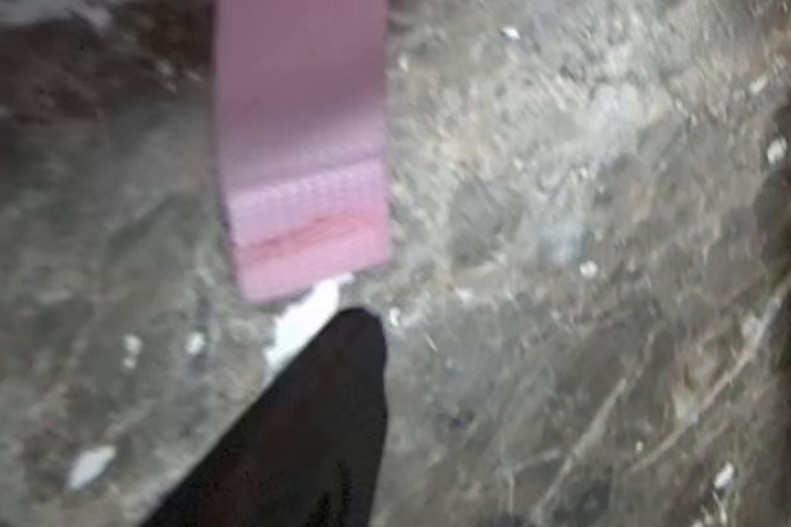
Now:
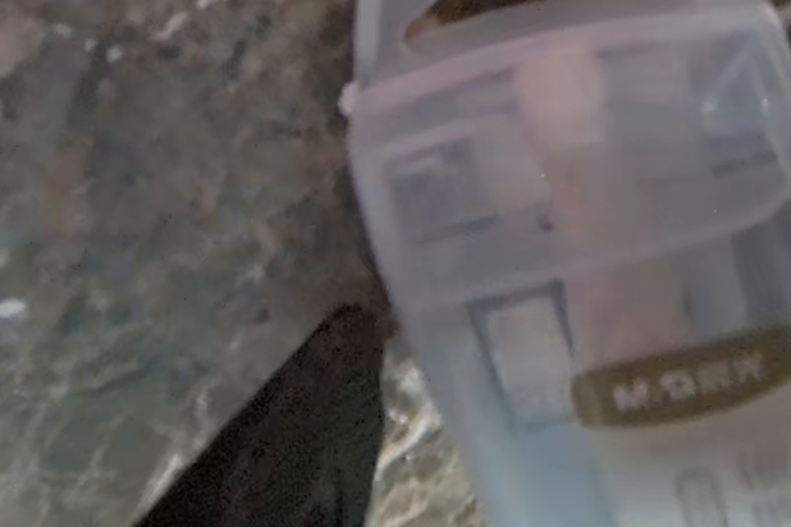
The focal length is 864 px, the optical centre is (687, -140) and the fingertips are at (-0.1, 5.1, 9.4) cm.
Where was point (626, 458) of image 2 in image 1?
out of view
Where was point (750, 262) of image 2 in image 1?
out of view
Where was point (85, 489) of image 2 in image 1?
[567, 409]
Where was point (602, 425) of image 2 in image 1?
out of view
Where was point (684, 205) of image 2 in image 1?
out of view
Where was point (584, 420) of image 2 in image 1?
out of view
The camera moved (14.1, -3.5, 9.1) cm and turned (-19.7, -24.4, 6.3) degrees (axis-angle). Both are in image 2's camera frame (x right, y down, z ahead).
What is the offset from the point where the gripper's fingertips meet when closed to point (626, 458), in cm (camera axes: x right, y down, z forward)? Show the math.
In image 1: out of view, so can't triangulate
Estimated depth ≈ 8.4 cm
Right of the camera ≈ -0.6 cm
Down from the camera ≈ 5.4 cm
From the fingertips = (right, down, depth) − fingertips = (-0.6, 5.4, 8.4) − (-0.1, 5.1, 9.4) = (-0.5, 0.3, -1.0) cm
Between the fingers? yes
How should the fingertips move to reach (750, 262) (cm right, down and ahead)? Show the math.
In image 1: out of view, so can't triangulate
Estimated depth ≈ 7.9 cm
Right of the camera ≈ 0.6 cm
Down from the camera ≈ 3.5 cm
From the fingertips = (right, down, depth) − fingertips = (0.6, 3.5, 7.9) − (-0.1, 5.1, 9.4) = (0.7, -1.6, -1.5) cm
Between the fingers? no
